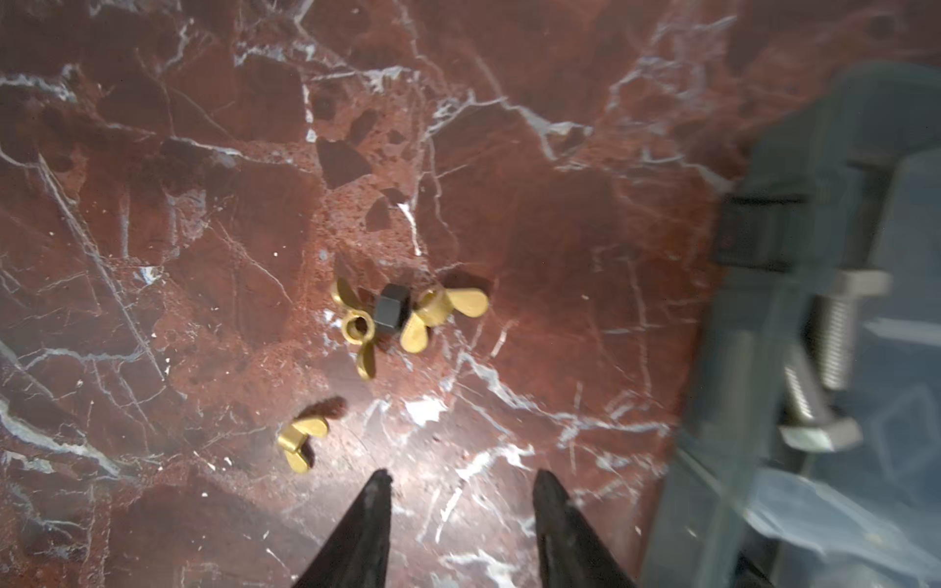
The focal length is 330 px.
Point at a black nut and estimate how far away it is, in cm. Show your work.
Pixel: (390, 313)
Opposite edges: (384, 332), (400, 285)
Size in pixels = sqrt((400 - 384)^2 + (332 - 285)^2) = 50 px
Real size ≈ 2.3 cm
Distance from the camera = focal length * real size / size in pixels = 330 * 2.3 / 50 = 15.2 cm
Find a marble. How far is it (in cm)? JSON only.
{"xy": [243, 150], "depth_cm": 17.9}
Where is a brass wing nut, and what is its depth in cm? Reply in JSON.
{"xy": [302, 429], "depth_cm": 17.4}
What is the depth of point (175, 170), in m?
0.183
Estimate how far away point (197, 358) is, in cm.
18.9
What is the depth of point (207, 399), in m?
0.190
